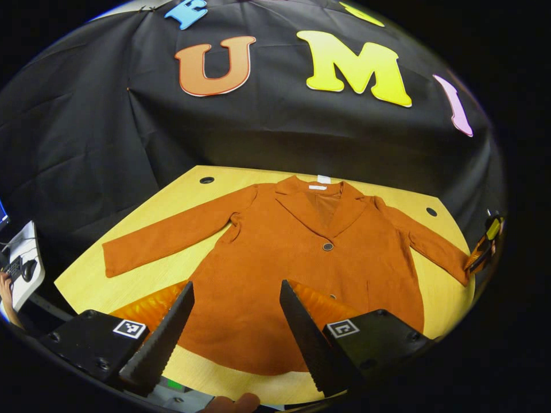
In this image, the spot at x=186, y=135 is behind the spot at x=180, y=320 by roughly 51.4 cm.
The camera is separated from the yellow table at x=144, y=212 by 43.6 cm.
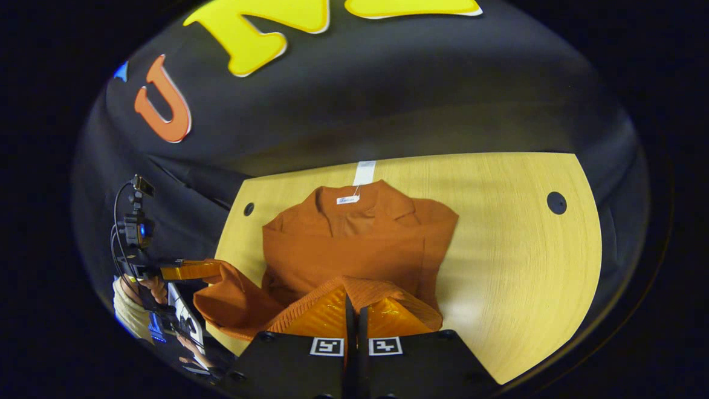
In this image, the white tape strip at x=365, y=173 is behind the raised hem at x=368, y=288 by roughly 34.8 cm.
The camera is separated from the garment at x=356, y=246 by 36.6 cm.
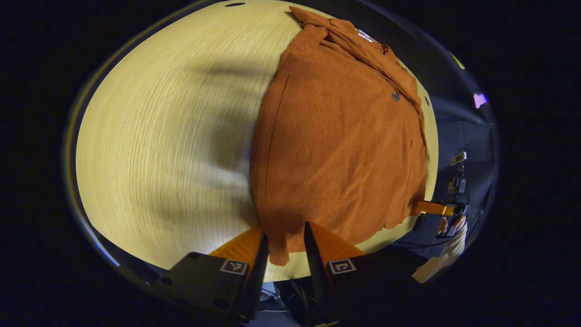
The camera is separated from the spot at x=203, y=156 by 11.3 cm.
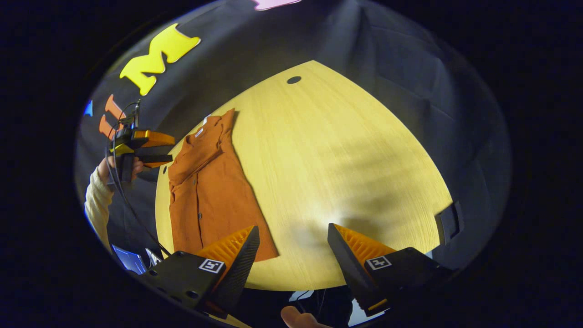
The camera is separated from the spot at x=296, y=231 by 24.1 cm.
